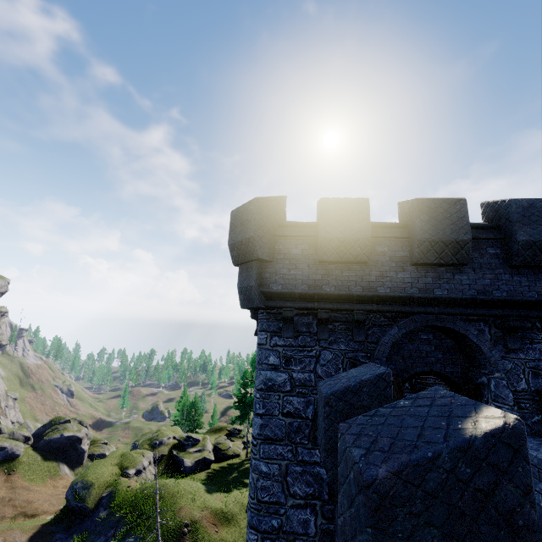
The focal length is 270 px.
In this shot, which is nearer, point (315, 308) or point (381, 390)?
point (381, 390)

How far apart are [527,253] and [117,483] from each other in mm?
30921

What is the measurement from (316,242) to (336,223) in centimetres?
82

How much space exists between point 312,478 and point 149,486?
20.0 meters

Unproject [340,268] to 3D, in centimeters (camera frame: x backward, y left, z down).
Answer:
(-771, -196, -6)

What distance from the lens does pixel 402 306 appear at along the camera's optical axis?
741 centimetres

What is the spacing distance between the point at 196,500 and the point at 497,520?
23.5 metres

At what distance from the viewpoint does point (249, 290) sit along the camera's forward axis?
783 cm

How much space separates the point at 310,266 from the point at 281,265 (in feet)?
2.72

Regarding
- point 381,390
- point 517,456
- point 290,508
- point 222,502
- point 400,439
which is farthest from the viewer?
point 222,502

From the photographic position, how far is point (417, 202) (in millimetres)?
7410

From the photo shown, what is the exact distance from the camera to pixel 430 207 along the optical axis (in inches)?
289

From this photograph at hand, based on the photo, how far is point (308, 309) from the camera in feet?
25.6

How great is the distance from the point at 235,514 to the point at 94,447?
31685 mm

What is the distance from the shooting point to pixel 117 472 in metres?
25.3

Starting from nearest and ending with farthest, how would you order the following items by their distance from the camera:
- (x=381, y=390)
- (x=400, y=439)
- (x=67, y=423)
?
(x=400, y=439) → (x=381, y=390) → (x=67, y=423)

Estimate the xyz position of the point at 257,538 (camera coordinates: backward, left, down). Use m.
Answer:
(-6.84, 0.33, 6.75)

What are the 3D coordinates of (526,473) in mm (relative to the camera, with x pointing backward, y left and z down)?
(-2014, -1897, 1507)

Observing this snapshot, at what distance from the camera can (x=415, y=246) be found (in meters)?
7.29

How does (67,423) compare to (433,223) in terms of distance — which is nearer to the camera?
(433,223)

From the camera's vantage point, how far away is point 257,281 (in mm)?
7719

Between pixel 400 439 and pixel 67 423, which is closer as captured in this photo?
pixel 400 439

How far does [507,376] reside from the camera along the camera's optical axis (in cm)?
716
